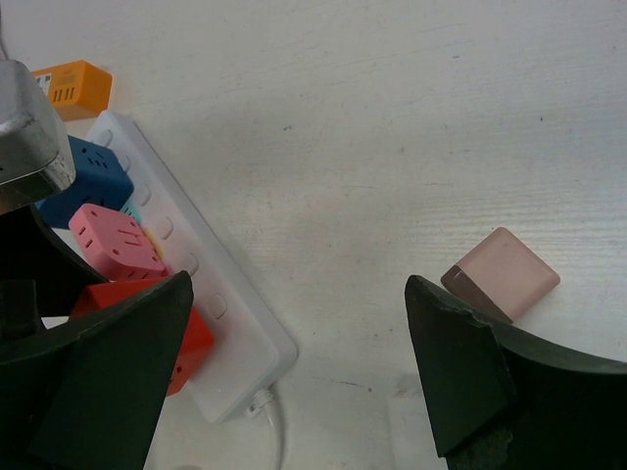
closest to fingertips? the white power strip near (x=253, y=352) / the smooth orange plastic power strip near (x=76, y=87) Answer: the white power strip
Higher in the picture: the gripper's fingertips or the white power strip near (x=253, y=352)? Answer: the gripper's fingertips
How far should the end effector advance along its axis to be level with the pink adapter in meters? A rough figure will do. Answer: approx. 0.09 meters
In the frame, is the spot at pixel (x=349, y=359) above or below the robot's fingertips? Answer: below
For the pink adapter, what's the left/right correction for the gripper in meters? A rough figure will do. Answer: 0.14 meters to the left
